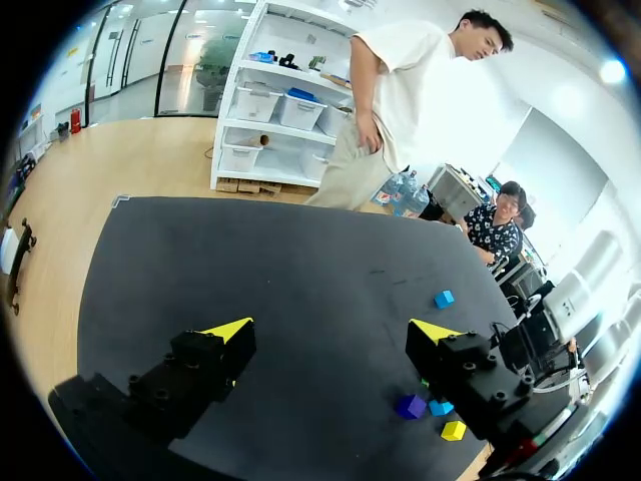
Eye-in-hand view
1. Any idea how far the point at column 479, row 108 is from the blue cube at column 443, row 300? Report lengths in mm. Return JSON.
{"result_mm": 2888}
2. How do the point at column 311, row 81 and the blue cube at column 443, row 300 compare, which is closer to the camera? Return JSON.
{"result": "blue cube at column 443, row 300"}
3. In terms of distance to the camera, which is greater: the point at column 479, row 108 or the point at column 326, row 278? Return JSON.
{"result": "point at column 479, row 108"}
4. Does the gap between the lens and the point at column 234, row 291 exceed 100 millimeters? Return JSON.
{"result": true}
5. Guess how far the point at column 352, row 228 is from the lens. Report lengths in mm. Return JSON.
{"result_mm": 475}
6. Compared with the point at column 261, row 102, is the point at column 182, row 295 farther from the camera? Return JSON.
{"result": false}
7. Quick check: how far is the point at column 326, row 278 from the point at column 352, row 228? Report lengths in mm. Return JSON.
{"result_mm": 162}
